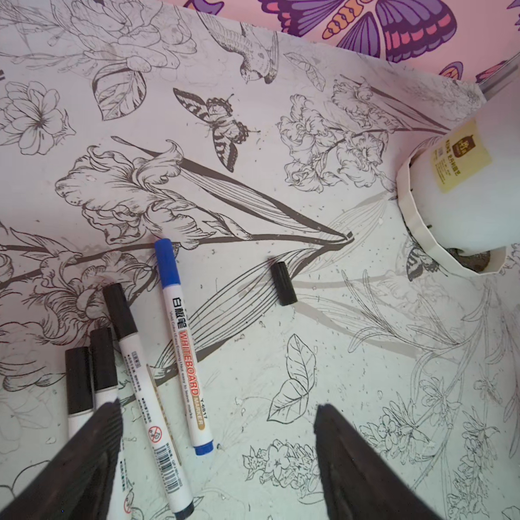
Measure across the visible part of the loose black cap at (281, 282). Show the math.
Actual size ≈ 3.6 cm
Endpoints: (275, 260), (288, 304)
Size in the image = √((288 − 275)² + (304 − 260)²) = 46 px
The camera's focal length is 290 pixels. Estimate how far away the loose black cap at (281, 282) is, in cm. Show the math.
Distance from the camera = focal length × actual size ÷ size in the image = 290 × 3.6 ÷ 46 = 22.7 cm
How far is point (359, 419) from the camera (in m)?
0.24
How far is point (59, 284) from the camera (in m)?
0.20
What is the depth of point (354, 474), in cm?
7.0
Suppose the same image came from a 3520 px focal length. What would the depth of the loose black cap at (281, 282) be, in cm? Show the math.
Distance from the camera = focal length × actual size ÷ size in the image = 3520 × 3.6 ÷ 46 = 275.5 cm
